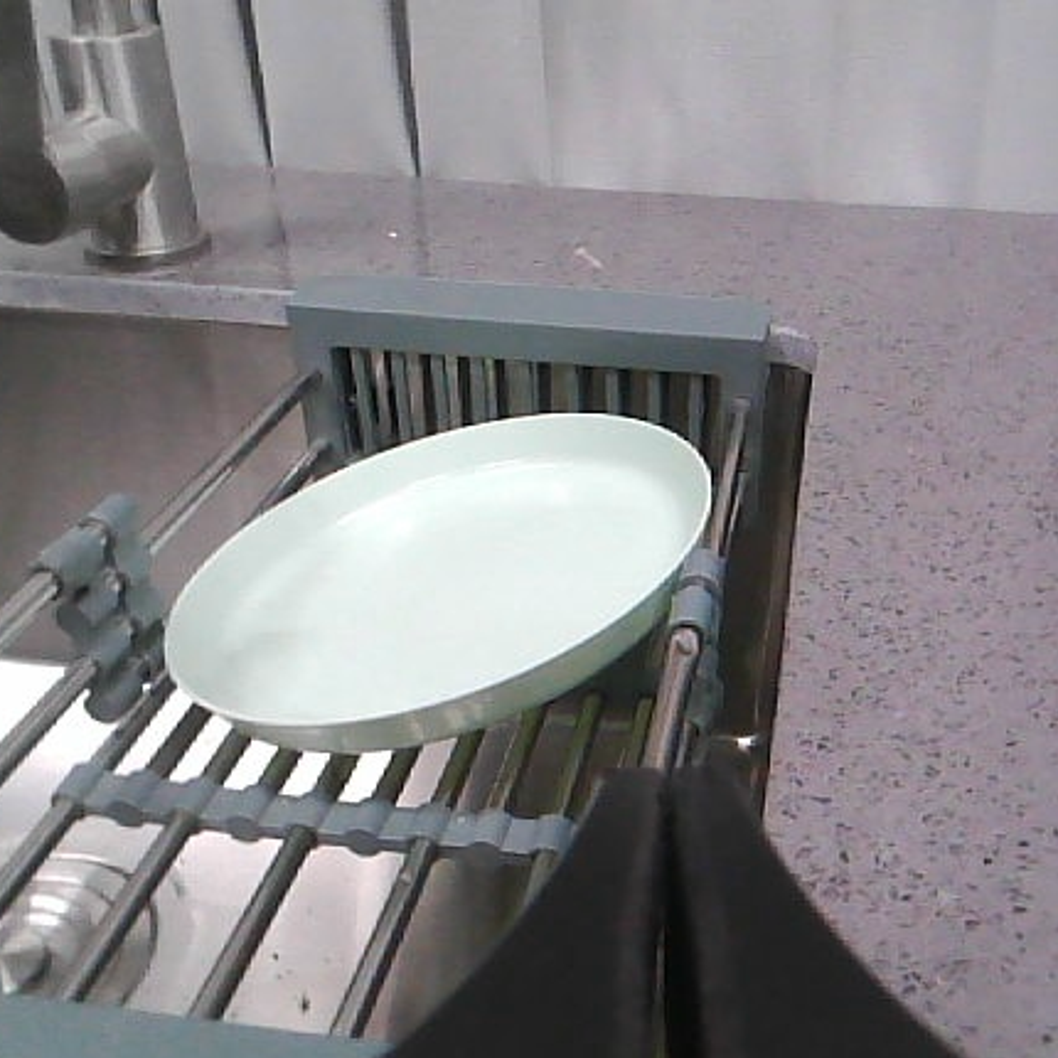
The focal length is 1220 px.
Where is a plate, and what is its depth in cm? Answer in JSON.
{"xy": [446, 579], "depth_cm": 41.2}
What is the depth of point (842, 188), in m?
0.614
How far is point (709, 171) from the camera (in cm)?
62.0
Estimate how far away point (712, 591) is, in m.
0.337
